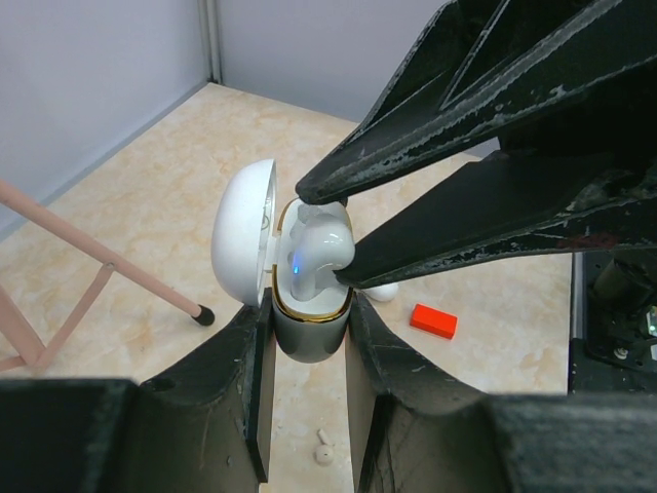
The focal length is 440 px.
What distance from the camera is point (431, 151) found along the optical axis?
3.81 inches

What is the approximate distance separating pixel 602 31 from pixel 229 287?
0.096 meters

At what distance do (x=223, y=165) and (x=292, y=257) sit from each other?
0.630 m

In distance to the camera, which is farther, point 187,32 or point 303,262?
point 187,32

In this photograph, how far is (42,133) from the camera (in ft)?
2.011

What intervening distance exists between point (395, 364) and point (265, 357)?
3.3cm

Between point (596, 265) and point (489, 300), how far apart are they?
0.559ft

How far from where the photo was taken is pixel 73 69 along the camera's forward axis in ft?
2.065

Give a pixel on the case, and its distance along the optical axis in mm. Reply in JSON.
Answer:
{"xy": [238, 232], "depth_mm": 110}

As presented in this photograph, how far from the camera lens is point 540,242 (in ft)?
0.349

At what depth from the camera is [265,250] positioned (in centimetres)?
11.7

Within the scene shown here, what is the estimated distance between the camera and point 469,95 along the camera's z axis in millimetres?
104

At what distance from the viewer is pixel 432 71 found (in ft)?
0.418

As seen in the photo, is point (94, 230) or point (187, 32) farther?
point (187, 32)

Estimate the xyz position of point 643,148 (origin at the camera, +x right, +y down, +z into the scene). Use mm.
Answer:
(70, -22, 100)

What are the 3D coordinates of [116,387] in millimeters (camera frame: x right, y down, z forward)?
(-19, 12, 38)

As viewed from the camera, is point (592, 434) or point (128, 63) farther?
point (128, 63)

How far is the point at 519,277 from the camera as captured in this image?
0.597 m
